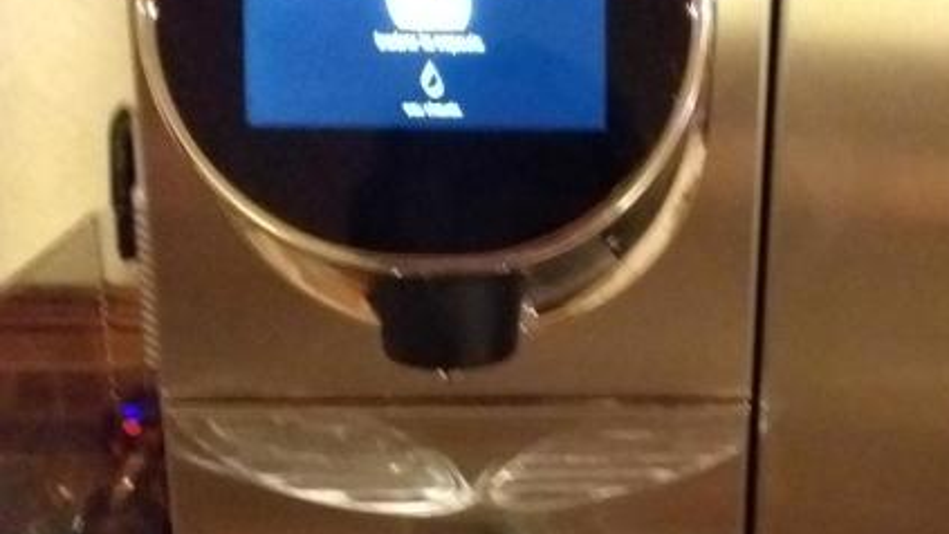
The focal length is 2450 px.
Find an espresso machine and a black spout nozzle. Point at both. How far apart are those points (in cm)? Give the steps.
Espresso machine: at (602, 378), depth ≈ 87.0 cm
Black spout nozzle: at (449, 319), depth ≈ 80.2 cm
Offset across the image ≈ 5.3 cm
Depth offset = 87.0 − 80.2 = 6.8 cm
Straight-line distance = √(offset across the image² + depth offset²) = √(5.3² + 6.8²) = 8.6 cm
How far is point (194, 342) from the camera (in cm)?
85.7
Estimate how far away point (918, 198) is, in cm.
85.1
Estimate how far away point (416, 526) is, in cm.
88.7
